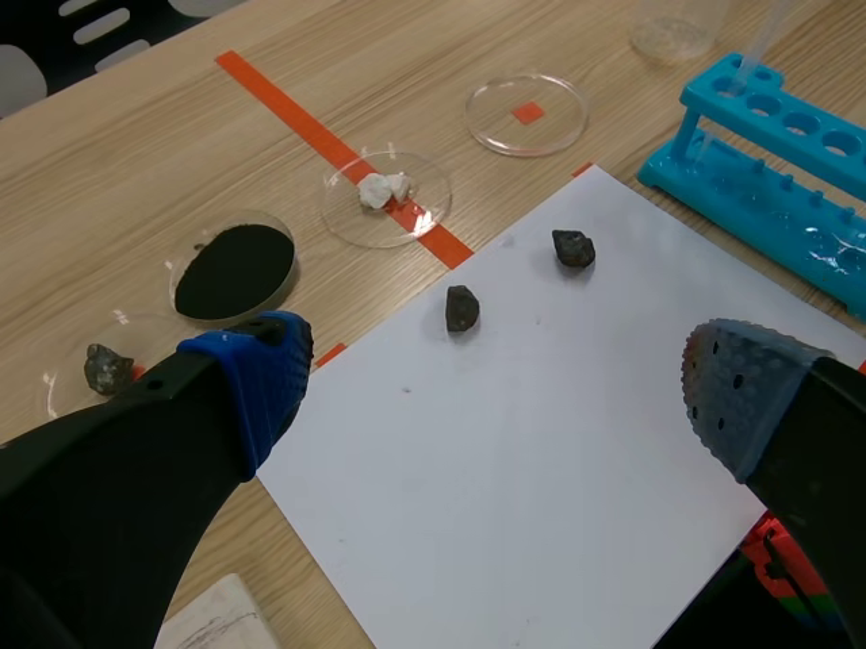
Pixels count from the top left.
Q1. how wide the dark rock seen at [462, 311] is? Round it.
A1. About 2 cm

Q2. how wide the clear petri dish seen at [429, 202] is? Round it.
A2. About 9 cm

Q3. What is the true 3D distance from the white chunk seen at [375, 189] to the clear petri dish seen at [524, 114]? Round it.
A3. About 14 cm

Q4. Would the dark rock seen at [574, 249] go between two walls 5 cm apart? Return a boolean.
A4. True

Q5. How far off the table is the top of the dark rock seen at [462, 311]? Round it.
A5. About 2 cm

